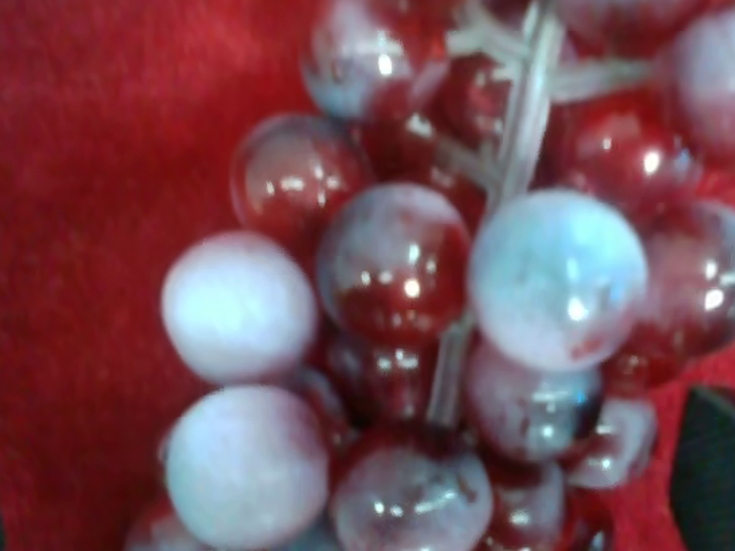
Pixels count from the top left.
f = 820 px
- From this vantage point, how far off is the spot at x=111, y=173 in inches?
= 5.6
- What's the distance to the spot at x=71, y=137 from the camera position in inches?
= 5.6
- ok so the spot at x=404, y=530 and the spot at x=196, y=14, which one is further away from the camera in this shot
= spot at x=196, y=14
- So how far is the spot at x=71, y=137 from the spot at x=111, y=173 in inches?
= 0.3
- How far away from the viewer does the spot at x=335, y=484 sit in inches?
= 3.9
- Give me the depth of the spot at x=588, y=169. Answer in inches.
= 4.1
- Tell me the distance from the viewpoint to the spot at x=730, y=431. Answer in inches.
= 4.0
